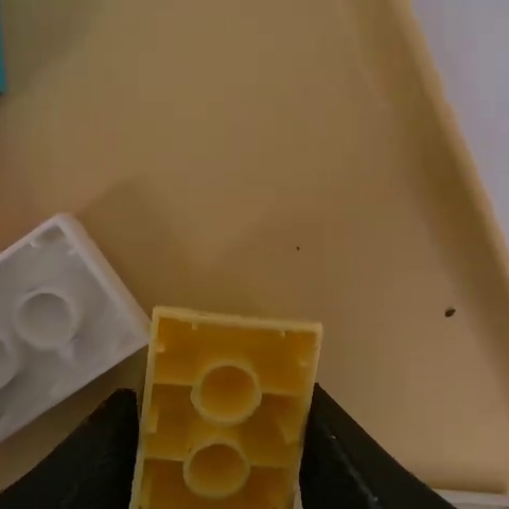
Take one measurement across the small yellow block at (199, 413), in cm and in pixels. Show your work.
True size ≈ 3.1 cm
Edges: (142, 407), (305, 425)
Apparent size = √((305 - 142)² + (425 - 407)²) = 164 px
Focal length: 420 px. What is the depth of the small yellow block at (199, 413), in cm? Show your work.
Depth = focal length × true size / apparent size = 420 × 3.1 / 164 = 7.9 cm
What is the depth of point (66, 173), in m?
0.094
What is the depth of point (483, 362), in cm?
10.4
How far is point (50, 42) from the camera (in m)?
0.089
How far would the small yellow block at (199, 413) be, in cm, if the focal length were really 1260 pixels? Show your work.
Depth = focal length × true size / apparent size = 1260 × 3.1 / 164 = 23.8 cm
